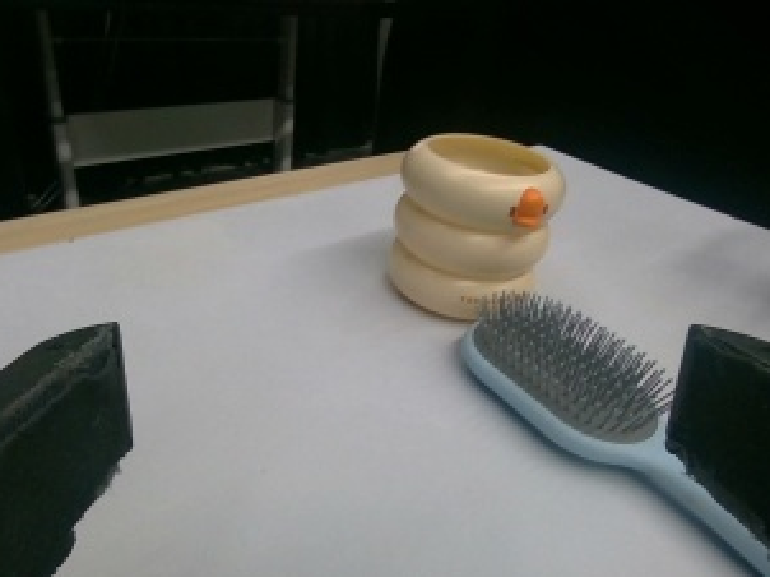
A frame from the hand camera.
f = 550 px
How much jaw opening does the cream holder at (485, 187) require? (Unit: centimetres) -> 9.8cm
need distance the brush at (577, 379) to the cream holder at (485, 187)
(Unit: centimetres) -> 11.6cm
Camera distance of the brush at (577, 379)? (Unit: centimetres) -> 28.4cm
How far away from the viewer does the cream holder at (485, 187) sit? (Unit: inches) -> 12.3in
